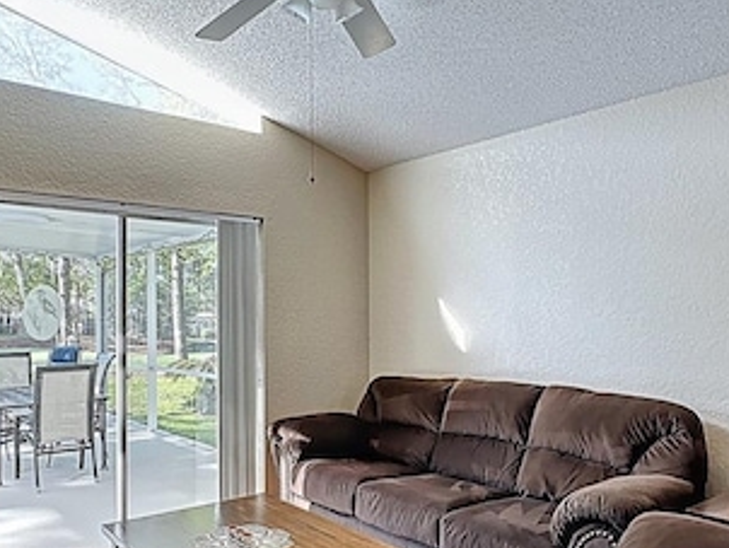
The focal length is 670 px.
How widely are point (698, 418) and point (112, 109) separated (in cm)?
345

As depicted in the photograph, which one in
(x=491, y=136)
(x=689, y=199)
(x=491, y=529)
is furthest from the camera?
(x=491, y=136)

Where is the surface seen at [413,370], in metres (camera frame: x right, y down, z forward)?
(0.33, 0.70, 4.73)

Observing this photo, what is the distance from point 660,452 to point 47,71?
3657mm

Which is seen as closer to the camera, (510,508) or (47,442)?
(510,508)

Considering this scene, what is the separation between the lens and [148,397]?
4.02m

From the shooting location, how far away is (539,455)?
3.52 m

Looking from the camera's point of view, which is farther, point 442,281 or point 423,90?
point 442,281

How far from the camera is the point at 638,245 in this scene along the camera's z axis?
3567 mm

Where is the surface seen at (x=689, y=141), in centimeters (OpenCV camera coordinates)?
(156, -63, 342)

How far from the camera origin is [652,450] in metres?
3.16

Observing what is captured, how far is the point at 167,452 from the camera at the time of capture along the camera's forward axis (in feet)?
13.8

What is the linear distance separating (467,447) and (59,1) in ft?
10.8

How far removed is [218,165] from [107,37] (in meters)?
0.95

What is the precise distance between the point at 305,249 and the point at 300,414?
1.15m

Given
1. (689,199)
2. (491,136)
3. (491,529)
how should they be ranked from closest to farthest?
1. (491,529)
2. (689,199)
3. (491,136)

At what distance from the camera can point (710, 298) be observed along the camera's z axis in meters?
3.30

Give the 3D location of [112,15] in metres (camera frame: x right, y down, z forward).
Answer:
(-1.33, -1.34, 3.49)

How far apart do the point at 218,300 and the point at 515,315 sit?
189 cm

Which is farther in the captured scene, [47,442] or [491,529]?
[47,442]

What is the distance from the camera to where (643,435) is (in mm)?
3227

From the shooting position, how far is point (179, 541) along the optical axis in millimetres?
2517

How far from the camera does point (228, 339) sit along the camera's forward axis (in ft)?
14.3
